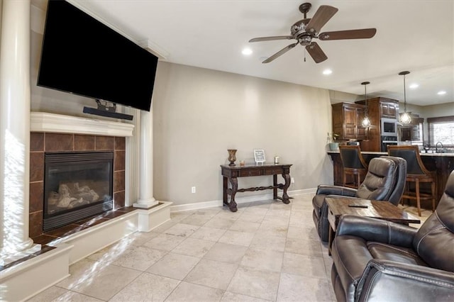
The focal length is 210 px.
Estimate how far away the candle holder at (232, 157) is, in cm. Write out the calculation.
Edge pixels: (232, 149), (232, 166)
Actual span ~ 32.1 cm
Span in the image = 166 - 149 = 17 px
Depth = focal length * actual span / span in the image = 210 * 32.1 / 17 = 396.5 cm
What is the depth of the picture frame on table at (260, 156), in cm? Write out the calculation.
Edge pixels: (258, 149), (258, 164)
Actual span ~ 31.3 cm
Span in the image = 164 - 149 = 15 px
Depth = focal length * actual span / span in the image = 210 * 31.3 / 15 = 438.2 cm
